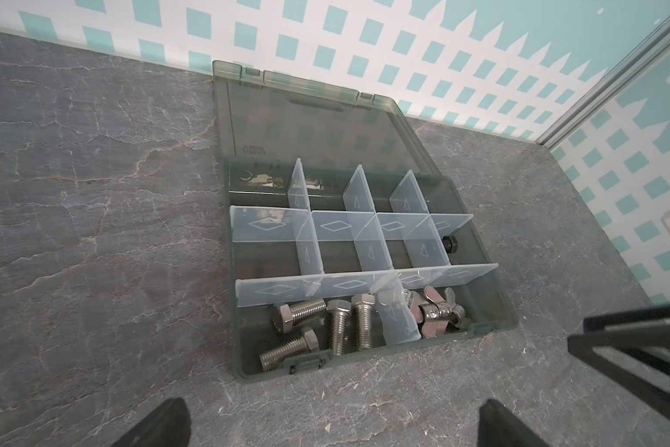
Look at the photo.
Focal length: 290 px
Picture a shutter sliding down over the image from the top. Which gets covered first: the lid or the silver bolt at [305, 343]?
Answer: the lid
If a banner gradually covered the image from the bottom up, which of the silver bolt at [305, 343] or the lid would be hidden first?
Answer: the silver bolt
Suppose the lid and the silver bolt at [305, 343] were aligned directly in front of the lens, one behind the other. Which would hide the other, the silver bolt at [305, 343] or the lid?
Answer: the silver bolt
